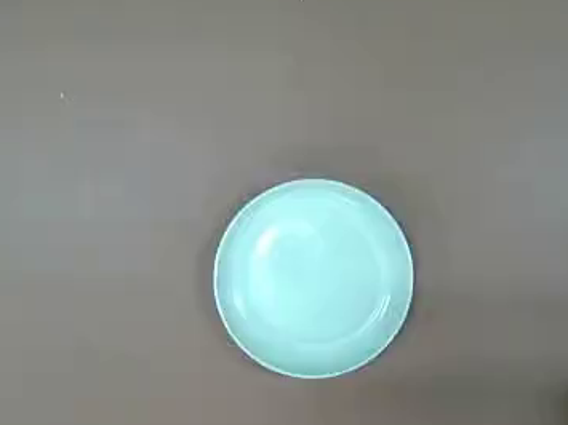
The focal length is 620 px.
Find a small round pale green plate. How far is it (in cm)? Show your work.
Pixel: (312, 262)
Opposite edges: (313, 179), (313, 377)
Size in pixels = 377 − 179 = 198 px
True size ≈ 20.0 cm
Distance from the camera = focal length × true size / size in pixels = 620 × 20.0 / 198 = 62.6 cm
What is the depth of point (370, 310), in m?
0.633
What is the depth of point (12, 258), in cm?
63.9
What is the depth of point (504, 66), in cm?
62.1
